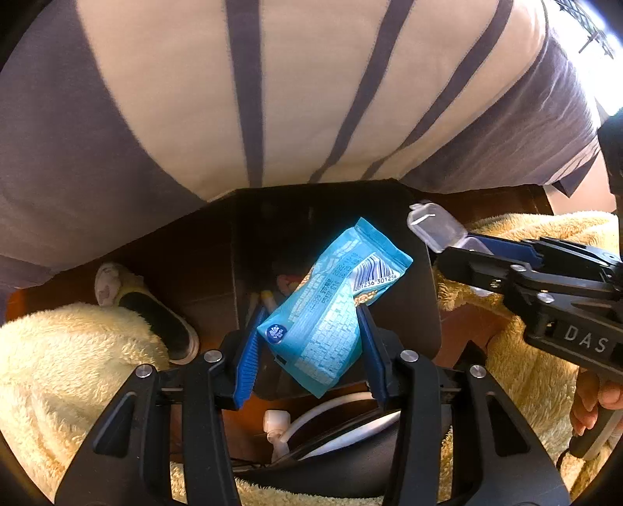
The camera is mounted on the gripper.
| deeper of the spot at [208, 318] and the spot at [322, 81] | The spot at [208, 318] |
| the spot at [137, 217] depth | 13.2 cm |
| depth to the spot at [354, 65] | 7.3 cm |
